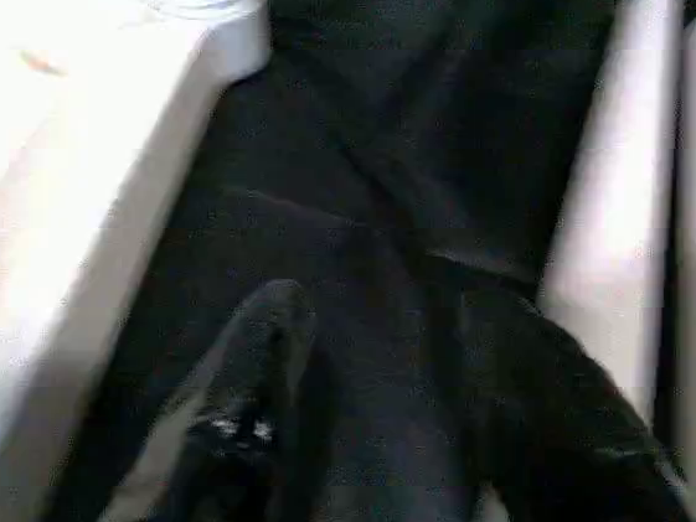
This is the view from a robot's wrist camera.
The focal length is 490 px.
Q1. Estimate depth: the spot at 51,510. Use centimetres. Format: JSON
A1. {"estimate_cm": 15.1}

Q2. What distance is the spot at 15,451 from the camera at in centimetres? Format: JSON
A2. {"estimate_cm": 14.0}

Q3. depth from camera for the spot at 388,476
Use centimetres. Format: JSON
A3. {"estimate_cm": 15.7}

Q4. How far from the camera would you say the spot at 592,66 is in centimetres? Format: JSON
A4. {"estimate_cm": 29.3}

Q5. Say the depth of the spot at 215,430. Use centimetres. Format: JSON
A5. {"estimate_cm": 6.3}

Q6. Tell me which of the spot at 58,473 and the spot at 319,304 is more distant from the lens. Format: JSON
A6. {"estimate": "spot at 319,304"}

